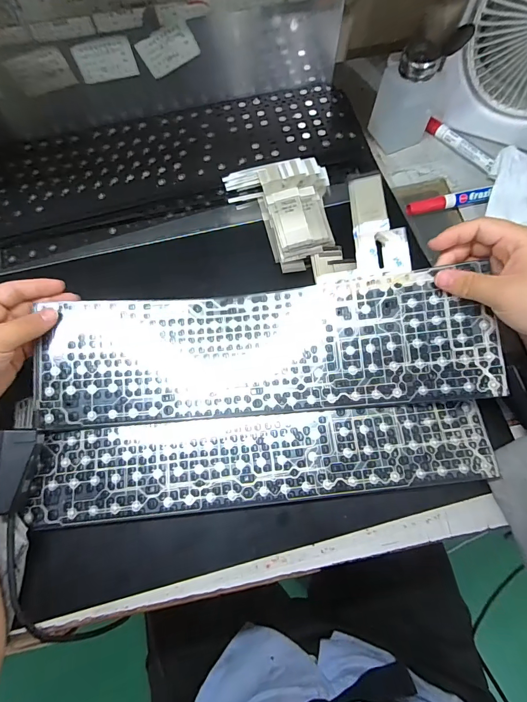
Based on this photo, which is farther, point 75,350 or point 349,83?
point 349,83

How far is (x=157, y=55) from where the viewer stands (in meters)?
0.398

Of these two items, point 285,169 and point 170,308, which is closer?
point 170,308

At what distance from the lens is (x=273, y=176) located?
40.4 cm

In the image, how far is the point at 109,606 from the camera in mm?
304

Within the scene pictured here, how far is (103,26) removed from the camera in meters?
0.363

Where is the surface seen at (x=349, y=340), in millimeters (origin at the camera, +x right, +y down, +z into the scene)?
(84, -11, 351)

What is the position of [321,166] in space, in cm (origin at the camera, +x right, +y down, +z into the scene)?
(6.7, -21.2, 41.5)

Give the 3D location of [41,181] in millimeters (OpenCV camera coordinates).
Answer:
(-262, -200, 426)

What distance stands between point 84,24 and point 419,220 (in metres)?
0.408

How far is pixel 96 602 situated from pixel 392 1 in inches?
31.40

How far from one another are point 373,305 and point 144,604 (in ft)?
1.096

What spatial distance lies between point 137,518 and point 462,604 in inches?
19.48

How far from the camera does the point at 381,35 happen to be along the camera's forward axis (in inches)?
22.10

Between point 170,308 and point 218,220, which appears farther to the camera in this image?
point 218,220

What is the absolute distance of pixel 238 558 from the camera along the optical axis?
0.316 meters

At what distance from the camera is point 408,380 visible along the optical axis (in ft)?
1.105

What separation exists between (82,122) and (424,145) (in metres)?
0.446

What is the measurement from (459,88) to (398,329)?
330 mm

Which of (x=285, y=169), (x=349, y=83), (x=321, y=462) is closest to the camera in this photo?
(x=321, y=462)

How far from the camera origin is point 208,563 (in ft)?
1.034

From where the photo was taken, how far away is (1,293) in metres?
0.331

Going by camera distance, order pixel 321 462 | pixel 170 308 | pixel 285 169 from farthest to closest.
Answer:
pixel 285 169, pixel 170 308, pixel 321 462
